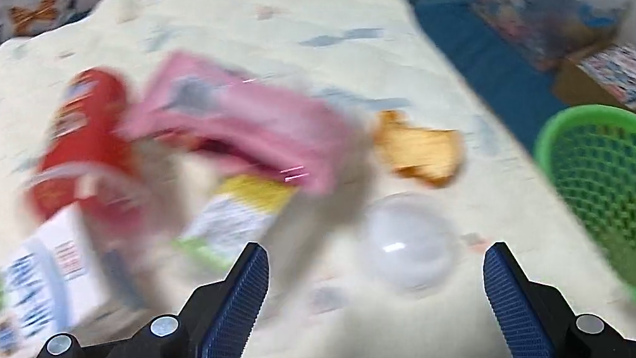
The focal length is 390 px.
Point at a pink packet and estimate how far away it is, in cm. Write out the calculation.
Location: (277, 134)
Endpoints: (221, 171), (254, 81)
Span in the image = √((254 − 221)² + (171 − 81)²) = 96 px
Real span ≈ 5.2 cm
Depth = focal length × real span / span in the image = 390 × 5.2 / 96 = 21.1 cm
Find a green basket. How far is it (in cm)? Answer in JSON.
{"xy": [625, 177], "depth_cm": 45.9}
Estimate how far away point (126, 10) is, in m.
0.422
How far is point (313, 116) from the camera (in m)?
0.206
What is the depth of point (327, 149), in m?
0.203
